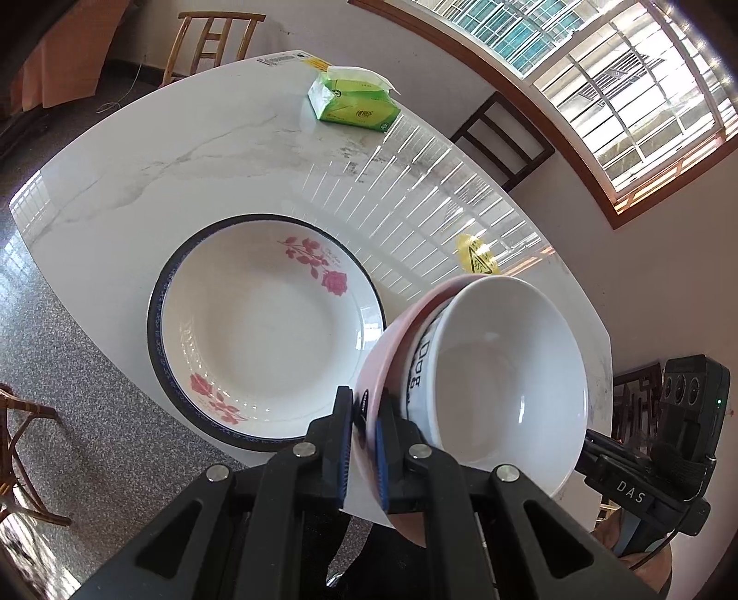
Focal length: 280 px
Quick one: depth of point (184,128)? 10.0 in
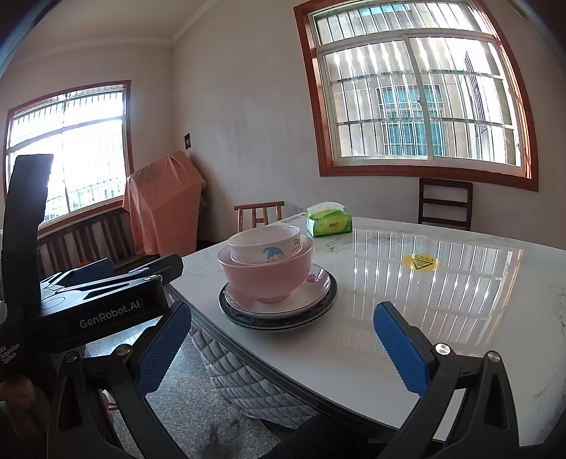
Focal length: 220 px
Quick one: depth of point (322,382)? 8.0 in
